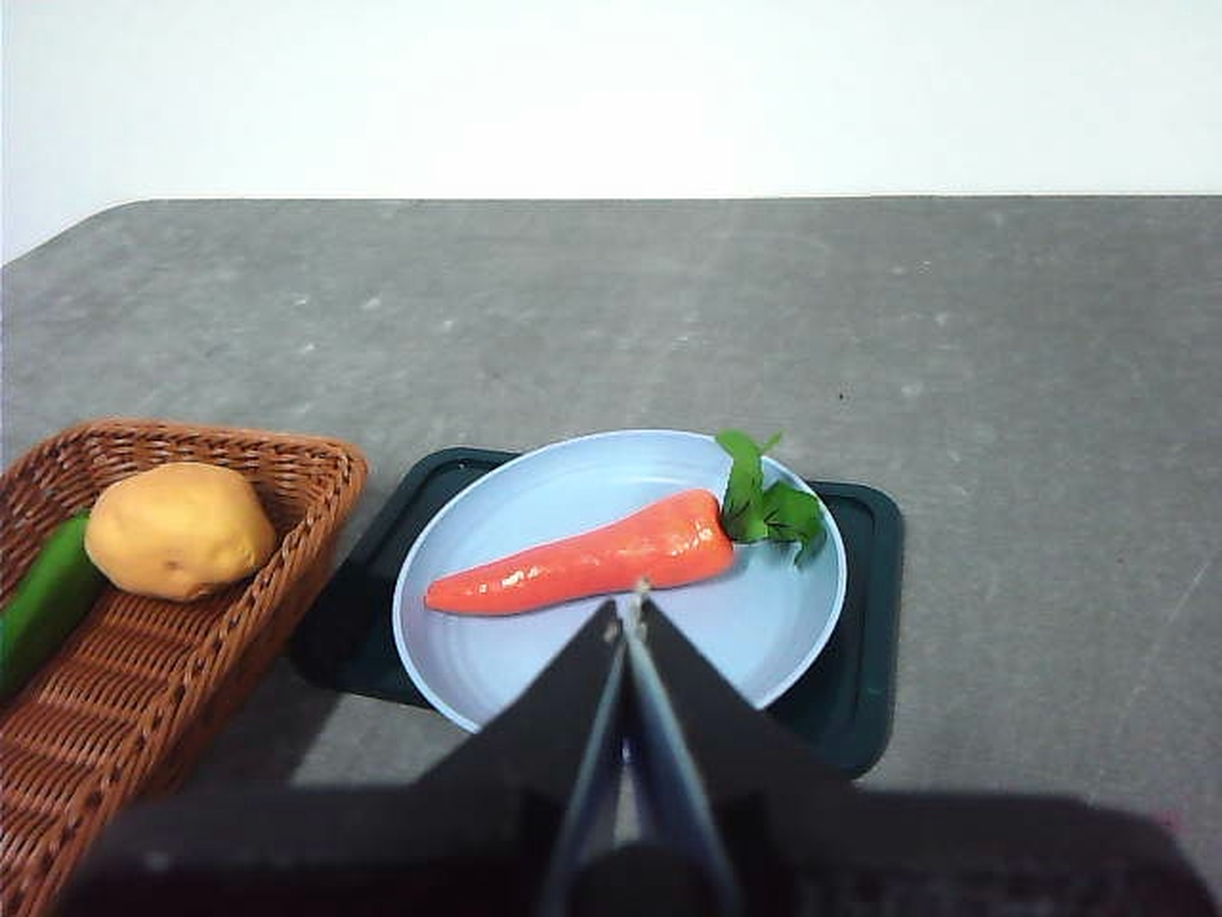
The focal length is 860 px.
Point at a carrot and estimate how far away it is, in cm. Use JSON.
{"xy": [581, 558], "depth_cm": 37.9}
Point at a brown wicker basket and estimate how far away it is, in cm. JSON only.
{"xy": [115, 707], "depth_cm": 37.4}
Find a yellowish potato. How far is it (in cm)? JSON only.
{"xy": [178, 530], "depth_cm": 38.2}
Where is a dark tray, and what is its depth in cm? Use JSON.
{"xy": [871, 660], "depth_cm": 35.3}
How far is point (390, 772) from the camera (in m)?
0.35
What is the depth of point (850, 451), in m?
0.47
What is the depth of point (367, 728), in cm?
36.5
